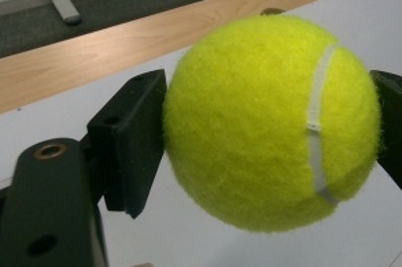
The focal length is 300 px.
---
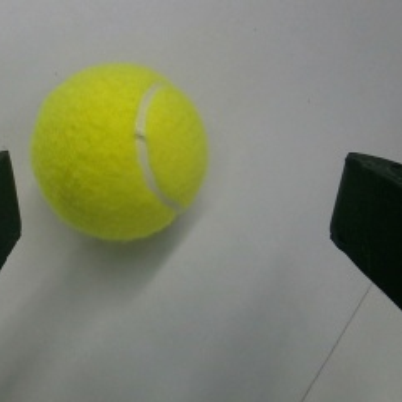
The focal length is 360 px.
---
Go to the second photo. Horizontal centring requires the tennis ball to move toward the right.
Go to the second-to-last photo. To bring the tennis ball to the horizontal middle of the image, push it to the left.
